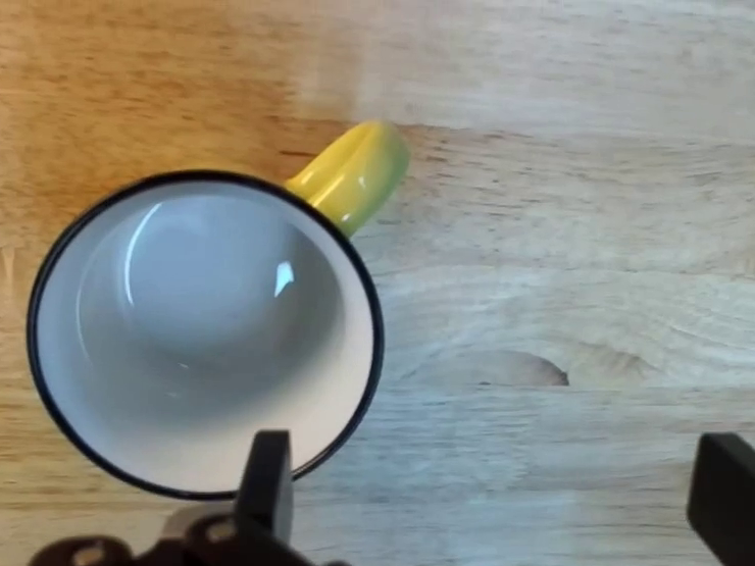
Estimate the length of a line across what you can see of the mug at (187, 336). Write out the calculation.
True span ≈ 9.5 cm
Endpoints: (33, 376), (374, 290)
Span in the image = √((374 − 33)² + (376 − 290)²) = 352 px
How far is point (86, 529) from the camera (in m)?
0.318
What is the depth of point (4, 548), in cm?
31.6
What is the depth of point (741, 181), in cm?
30.0
